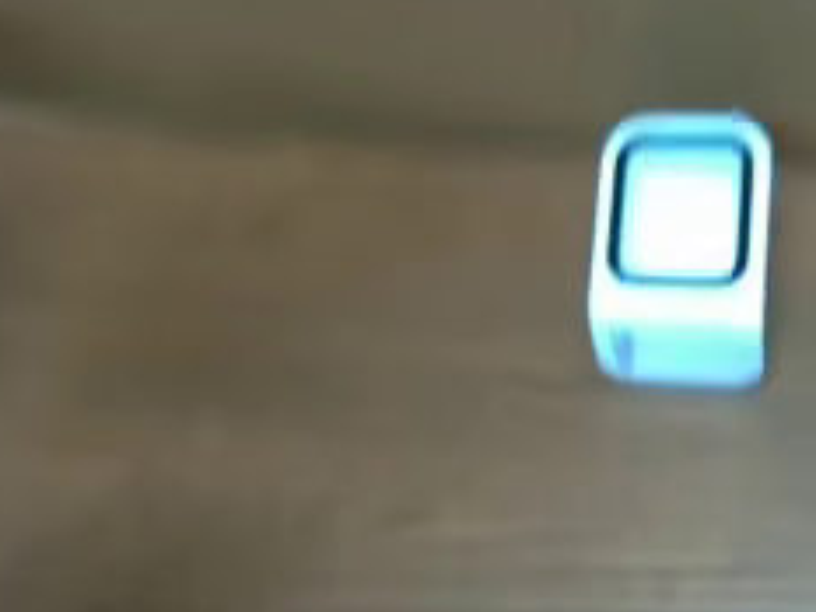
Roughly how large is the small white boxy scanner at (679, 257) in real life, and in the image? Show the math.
Physical size ≈ 14.4 cm
Endpoints: (675, 386), (685, 114)
Size in pixels = √((685 − 675)² + (386 − 114)²) = 272 px
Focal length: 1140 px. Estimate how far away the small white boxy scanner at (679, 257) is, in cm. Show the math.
Distance from the camera = focal length × physical size / size in pixels = 1140 × 14.4 / 272 = 60.4 cm
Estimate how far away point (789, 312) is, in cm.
62.2
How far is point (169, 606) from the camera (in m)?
0.619
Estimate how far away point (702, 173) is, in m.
0.584
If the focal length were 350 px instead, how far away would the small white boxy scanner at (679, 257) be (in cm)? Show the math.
Distance from the camera = focal length × physical size / size in pixels = 350 × 14.4 / 272 = 18.5 cm
